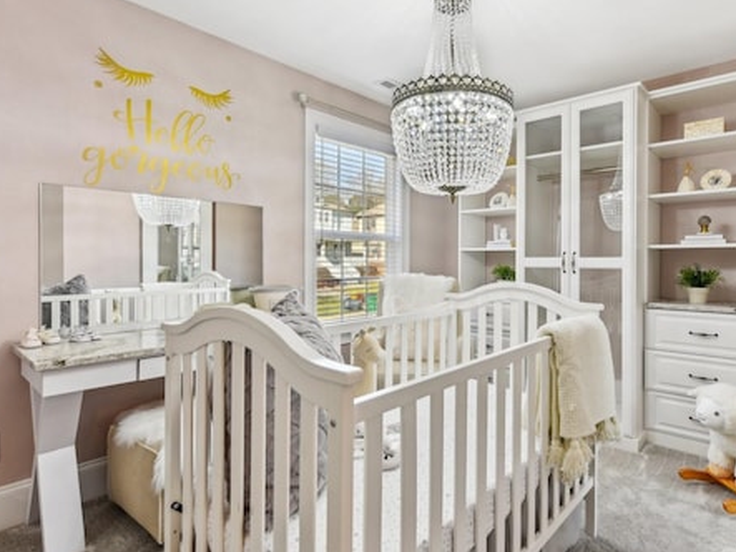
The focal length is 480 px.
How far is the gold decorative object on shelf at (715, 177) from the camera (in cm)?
278.1
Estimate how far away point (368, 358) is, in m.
1.76
